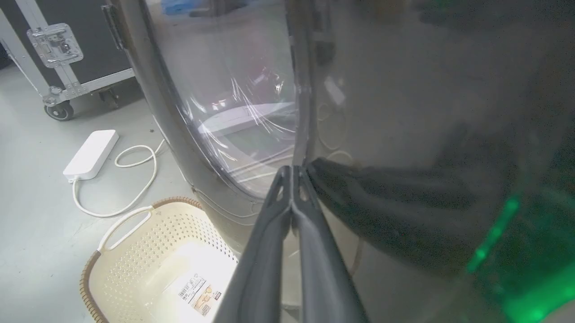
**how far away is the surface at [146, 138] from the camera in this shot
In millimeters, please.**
876 mm

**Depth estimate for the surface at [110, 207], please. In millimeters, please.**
637 mm

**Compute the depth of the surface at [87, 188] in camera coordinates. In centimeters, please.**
68.7 cm

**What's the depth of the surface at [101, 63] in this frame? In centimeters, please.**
84.7 cm

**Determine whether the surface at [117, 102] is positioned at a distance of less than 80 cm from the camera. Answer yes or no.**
no

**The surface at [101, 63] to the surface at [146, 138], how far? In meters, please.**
0.351 m

